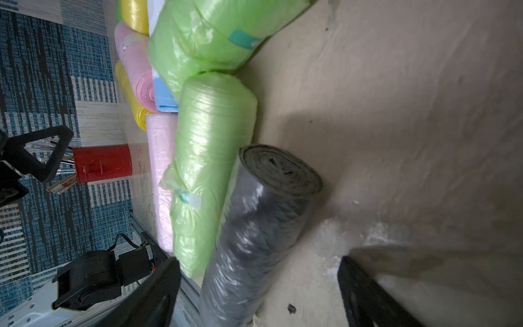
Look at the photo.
Q: in the end effector's frame, how should the end effector translate to align with the pink roll located at (131, 41)? Round it.
Left: 15 cm, then up: 11 cm.
Q: in the end effector's frame, how should the end effector translate to align with the longer light green roll located at (216, 111)? Round it.
Left: 3 cm, then up: 6 cm.
Along the approach vector, what's the offset from the TCP to the longer light green roll located at (216, 111)? Round it.
Approximately 5 cm.
What's the approach-axis offset to the pink roll located at (131, 41) from the fingertips? Round it.
Approximately 18 cm.
